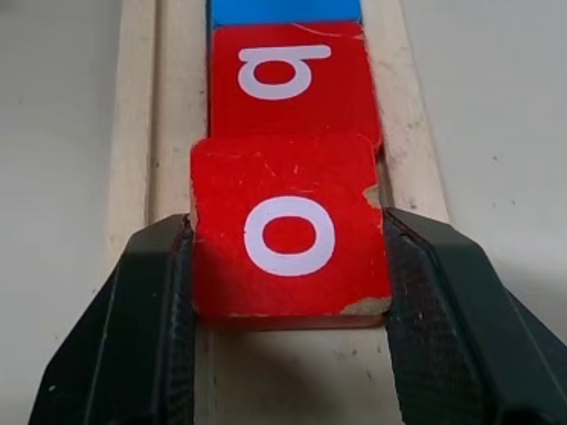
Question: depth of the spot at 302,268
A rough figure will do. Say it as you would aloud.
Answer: Ninety-one millimetres

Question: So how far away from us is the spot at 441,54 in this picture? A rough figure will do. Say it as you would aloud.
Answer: One hundred twenty-nine millimetres

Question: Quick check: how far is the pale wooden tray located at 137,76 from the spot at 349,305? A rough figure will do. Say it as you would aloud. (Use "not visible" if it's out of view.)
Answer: Sixty-six millimetres

